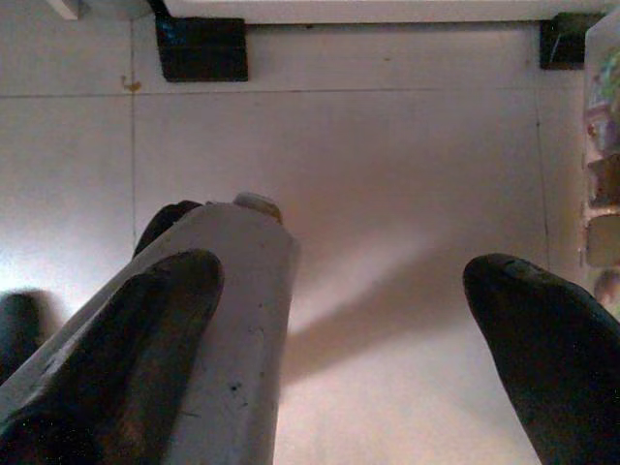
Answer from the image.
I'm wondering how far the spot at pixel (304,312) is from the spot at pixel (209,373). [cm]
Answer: 44.0 cm
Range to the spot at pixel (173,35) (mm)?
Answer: 502 mm
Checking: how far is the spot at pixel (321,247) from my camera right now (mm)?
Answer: 536 mm
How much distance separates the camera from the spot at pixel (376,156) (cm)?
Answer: 54.4 cm
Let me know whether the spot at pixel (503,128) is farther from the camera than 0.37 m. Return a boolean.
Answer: true
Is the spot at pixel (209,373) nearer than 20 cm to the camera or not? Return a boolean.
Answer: true
